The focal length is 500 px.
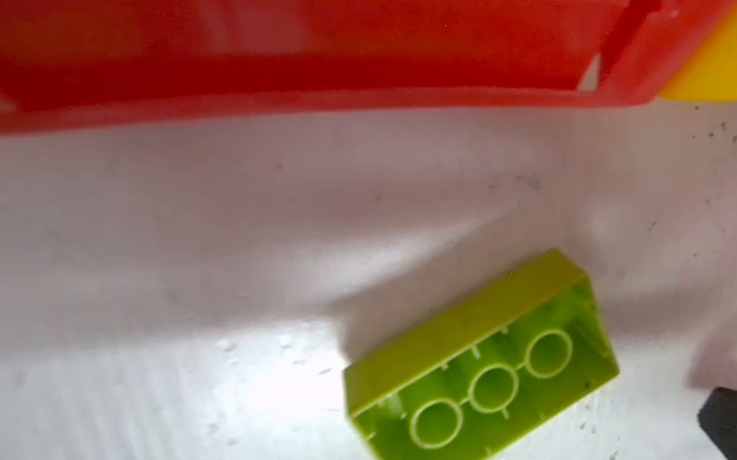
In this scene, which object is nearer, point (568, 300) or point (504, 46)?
point (504, 46)

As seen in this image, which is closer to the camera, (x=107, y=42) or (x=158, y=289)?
(x=107, y=42)

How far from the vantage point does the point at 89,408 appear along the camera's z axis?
13.2cm

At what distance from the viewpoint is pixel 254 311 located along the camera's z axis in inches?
5.11

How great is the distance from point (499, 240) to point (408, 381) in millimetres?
42

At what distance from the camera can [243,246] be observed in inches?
4.92

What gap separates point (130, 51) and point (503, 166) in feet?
0.266

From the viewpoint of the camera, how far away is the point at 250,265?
0.126 meters

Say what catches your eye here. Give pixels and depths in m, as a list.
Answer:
- red bin (269, 15): 0.073 m
- table (4, 356): 0.127 m

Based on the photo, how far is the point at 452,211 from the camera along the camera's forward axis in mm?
127

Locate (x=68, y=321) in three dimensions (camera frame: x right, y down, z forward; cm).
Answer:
(-6.1, 1.9, 12.6)

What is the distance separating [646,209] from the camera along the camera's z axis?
0.434 ft

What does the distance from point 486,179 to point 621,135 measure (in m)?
0.040

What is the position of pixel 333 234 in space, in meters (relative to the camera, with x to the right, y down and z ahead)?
(-0.007, 0.001, 0.126)

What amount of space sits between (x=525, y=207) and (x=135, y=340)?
3.81 inches

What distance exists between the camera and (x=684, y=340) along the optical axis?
14.7 cm

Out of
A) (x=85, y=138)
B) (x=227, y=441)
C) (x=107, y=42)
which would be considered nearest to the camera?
(x=107, y=42)

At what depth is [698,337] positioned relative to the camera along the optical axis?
0.147m
